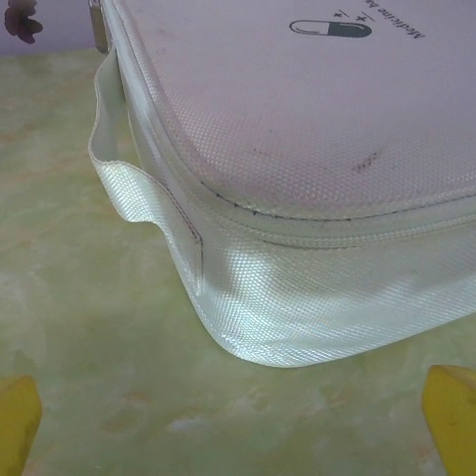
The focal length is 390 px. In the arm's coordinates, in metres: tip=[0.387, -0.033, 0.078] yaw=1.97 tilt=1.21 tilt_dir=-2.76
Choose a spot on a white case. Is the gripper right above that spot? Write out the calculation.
White case: pixel (335, 182)
Going straight down, the gripper lands at: (224, 464)
Gap right in the image: about 0.029 m
Gap up in the image: about 0.045 m
Image right, in the arm's axes = (cos(yaw), sin(yaw)) = (cos(1.97), sin(1.97)) = (-0.389, 0.921)
Image up, in the arm's axes = (-sin(yaw), cos(yaw)) = (-0.921, -0.389)
Move = gap right * image right + gap up * image up = 0.029 * (-0.389, 0.921) + 0.045 * (-0.921, -0.389) = (-0.053, 0.009) m
New position = tip + move = (0.387, -0.033) + (-0.053, 0.009) = (0.334, -0.024) m
Length of the move = sqrt((-0.053)^2 + 0.009^2) = 0.054 m
Lined up (within 0.02 m)? 0.054 >= 0.02, so no
